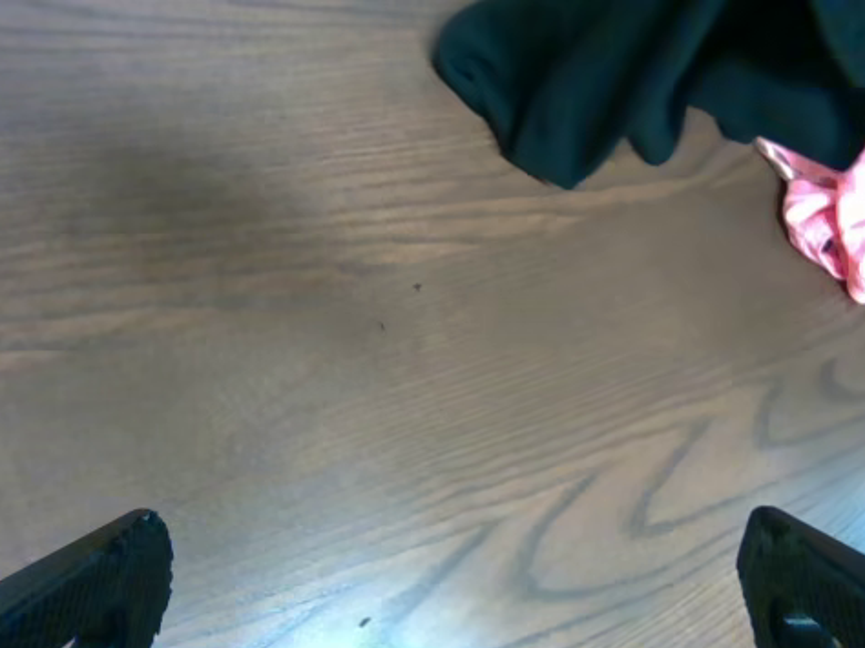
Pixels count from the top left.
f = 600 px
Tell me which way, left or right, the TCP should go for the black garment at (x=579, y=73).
right
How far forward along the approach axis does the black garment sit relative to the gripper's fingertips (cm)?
41.9
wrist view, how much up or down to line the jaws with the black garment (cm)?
4.9 up
